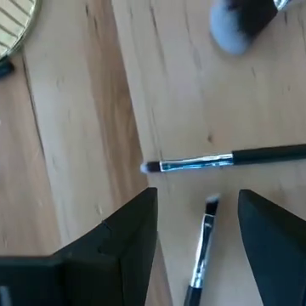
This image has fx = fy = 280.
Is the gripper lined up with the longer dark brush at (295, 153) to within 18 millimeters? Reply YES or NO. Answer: NO
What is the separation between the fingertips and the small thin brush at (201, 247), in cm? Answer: Roughly 1.9 centimeters
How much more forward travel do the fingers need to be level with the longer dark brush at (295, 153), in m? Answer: Roughly 0.008 meters
